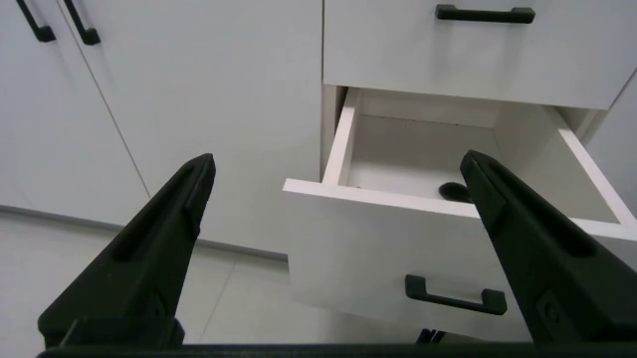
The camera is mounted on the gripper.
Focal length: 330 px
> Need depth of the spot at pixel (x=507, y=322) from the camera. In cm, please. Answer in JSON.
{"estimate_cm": 36.2}
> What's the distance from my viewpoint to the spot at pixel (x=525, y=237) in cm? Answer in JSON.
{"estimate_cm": 9.2}
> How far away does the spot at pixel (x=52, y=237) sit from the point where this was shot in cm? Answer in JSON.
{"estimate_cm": 84.3}
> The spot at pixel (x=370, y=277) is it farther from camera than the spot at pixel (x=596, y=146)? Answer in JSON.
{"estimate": false}
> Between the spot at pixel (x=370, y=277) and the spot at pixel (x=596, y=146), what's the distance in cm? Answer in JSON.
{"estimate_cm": 37.4}
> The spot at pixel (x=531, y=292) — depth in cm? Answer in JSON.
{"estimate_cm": 8.9}
